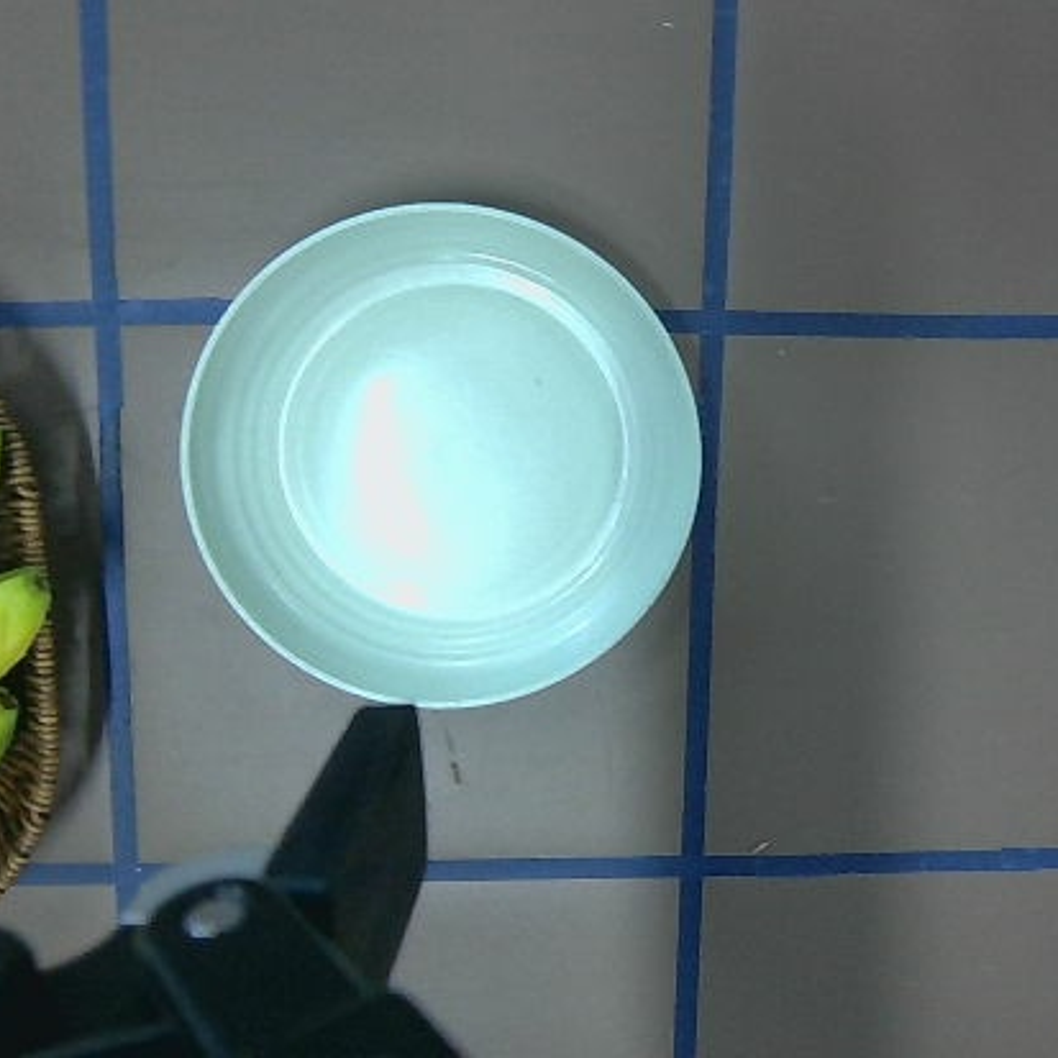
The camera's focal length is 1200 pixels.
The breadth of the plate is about 20.0 cm.
